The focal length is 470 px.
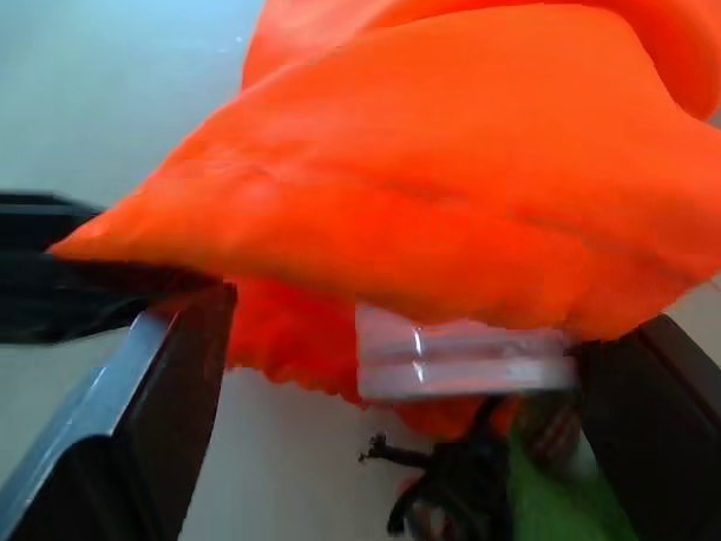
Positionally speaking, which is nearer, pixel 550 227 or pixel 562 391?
pixel 550 227

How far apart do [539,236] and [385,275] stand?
21mm

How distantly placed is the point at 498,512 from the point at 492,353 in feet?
0.122

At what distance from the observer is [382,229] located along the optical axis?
0.062m

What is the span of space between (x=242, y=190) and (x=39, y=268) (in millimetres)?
45

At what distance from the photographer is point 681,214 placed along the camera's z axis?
0.062 m

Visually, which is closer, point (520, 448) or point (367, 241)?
point (367, 241)

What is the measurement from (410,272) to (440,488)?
63 mm

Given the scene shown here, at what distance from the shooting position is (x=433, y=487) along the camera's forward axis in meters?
0.102

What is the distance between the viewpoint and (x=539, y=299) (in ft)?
0.204

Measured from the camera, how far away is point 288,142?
0.071 metres

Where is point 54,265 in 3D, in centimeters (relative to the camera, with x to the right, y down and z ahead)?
(-5.5, -0.1, 8.2)

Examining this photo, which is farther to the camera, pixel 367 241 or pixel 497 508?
pixel 497 508

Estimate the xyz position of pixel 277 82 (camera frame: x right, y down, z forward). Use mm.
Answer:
(-15, -34, 82)

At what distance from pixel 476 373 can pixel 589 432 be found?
0.023 meters

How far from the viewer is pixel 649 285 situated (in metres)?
0.066

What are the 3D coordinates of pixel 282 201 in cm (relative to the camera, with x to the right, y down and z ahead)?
(-1.1, -1.0, 6.4)

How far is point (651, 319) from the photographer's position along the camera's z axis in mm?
71

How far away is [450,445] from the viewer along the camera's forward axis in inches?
4.08

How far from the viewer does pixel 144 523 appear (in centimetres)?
6.2
